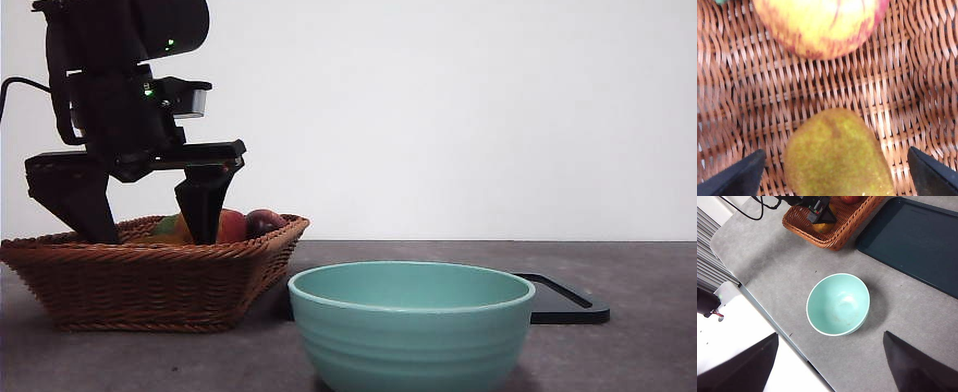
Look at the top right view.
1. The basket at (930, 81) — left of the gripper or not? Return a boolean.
false
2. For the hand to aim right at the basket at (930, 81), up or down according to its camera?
up
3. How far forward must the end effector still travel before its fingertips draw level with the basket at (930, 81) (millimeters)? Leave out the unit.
37
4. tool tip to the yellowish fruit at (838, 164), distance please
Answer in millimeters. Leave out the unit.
14
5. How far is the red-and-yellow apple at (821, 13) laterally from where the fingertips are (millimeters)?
8 to the left
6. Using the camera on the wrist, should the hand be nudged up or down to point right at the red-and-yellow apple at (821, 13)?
up
